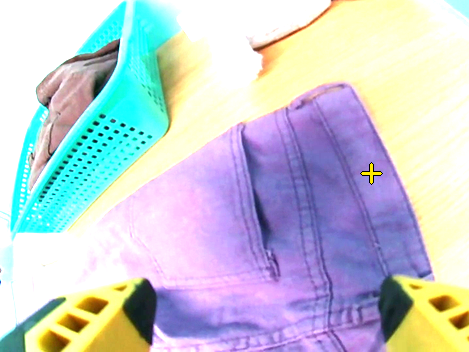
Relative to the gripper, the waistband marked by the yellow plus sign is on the right.
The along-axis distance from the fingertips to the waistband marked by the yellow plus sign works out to 88 mm.
